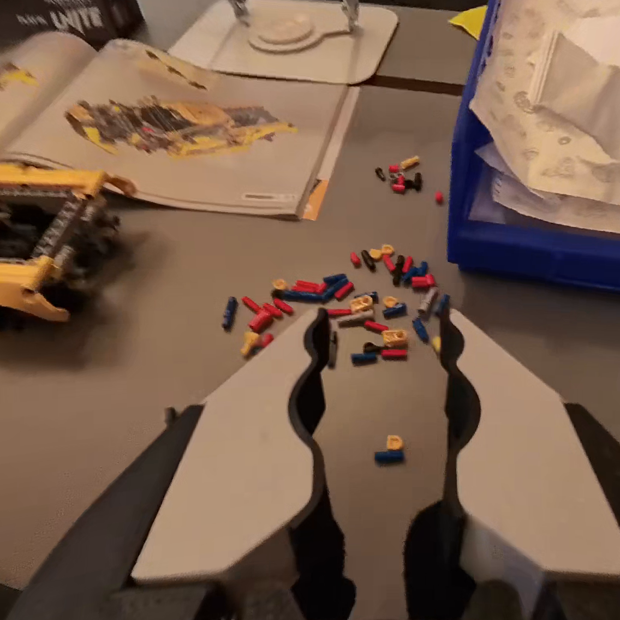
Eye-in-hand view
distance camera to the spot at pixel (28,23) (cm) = 57.6
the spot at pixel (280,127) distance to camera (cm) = 43.5
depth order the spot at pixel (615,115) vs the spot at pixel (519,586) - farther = spot at pixel (615,115)
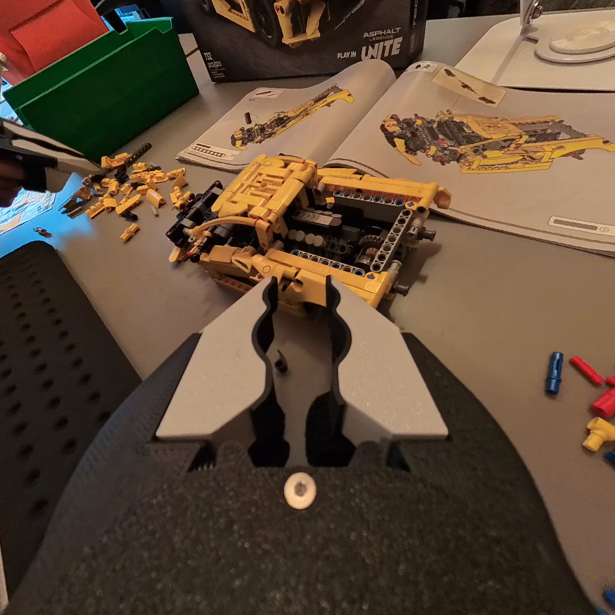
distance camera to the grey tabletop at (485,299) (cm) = 18.1
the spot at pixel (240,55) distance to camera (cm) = 45.6
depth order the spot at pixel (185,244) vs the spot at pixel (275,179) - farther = spot at pixel (185,244)
